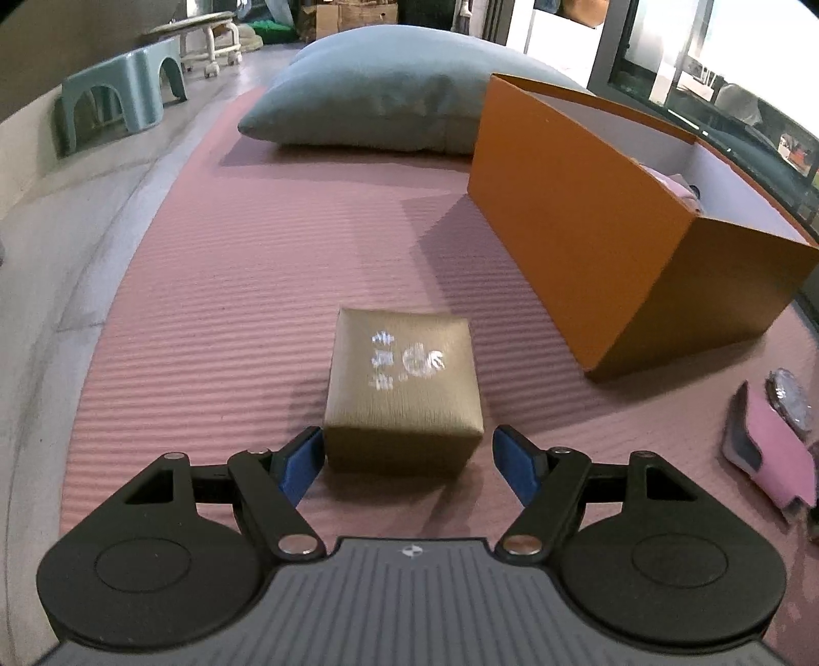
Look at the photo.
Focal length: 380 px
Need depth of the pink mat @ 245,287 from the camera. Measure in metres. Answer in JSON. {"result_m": 0.224}
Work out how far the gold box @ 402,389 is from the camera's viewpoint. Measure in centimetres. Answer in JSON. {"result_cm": 13.5}
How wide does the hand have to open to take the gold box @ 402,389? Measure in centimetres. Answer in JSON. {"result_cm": 5.5}
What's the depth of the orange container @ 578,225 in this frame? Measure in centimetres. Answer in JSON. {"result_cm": 19.1}
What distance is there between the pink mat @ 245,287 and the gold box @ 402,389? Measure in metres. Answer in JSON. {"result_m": 0.146}
